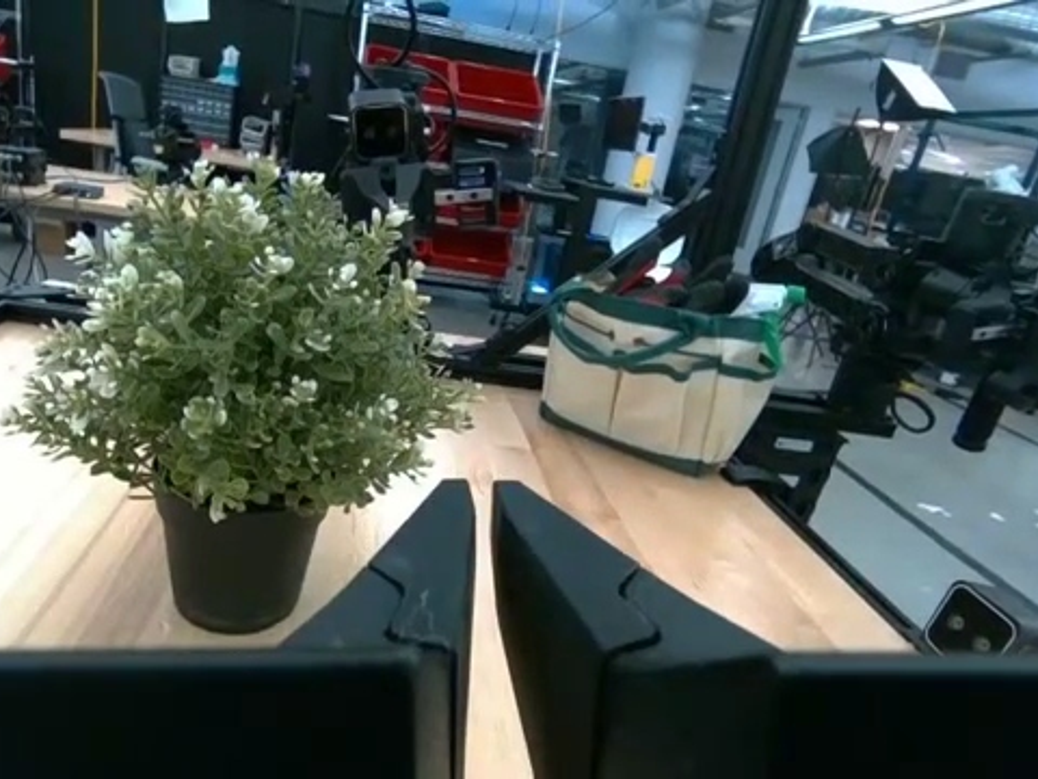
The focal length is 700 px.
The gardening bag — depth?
Around 58.6 cm
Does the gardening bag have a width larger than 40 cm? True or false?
False
